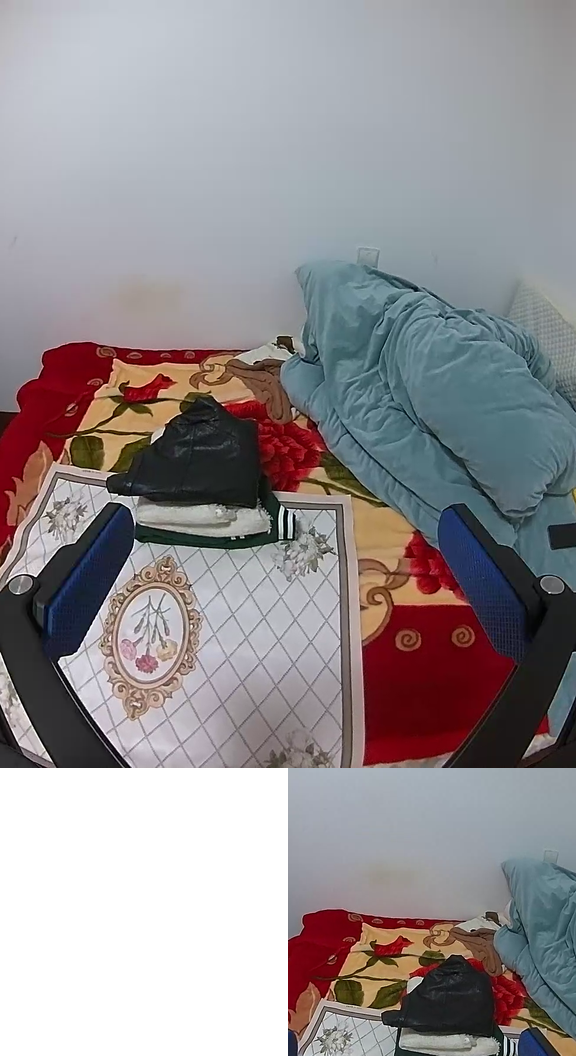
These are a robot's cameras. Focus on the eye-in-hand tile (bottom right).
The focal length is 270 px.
[request] Is the white garment at (443,1042) less than 34 centimetres from the camera?
A. Yes
B. No
[reply] B
[request] The black jacket at (448,999) — depth?
A. 213 centimetres
B. 126 centimetres
C. 75 centimetres
[reply] C
[request] What's the depth to the spot at pixel (303,828)?
A. 250 centimetres
B. 122 centimetres
C. 510 centimetres
D. 60 centimetres
[reply] B
[request] Tell me if the brown garment at (479,944) is farther away than the spot at pixel (439,1001).
A. No
B. Yes
[reply] B
[request] What's the depth to the spot at pixel (382,935)?
A. 86 centimetres
B. 133 centimetres
[reply] B
[request] Looking at this photo, what's the depth of the spot at pixel (301,868)?
A. 133 centimetres
B. 258 centimetres
C. 68 centimetres
D. 35 centimetres
[reply] A
[request] I need to know which of the spot at pixel (336,877) and the spot at pixel (572,795) is farther from the camera.
A. the spot at pixel (336,877)
B. the spot at pixel (572,795)
[reply] A
[request] What is the distance between the camera and the spot at pixel (317,966)?
A. 107 centimetres
B. 163 centimetres
[reply] A
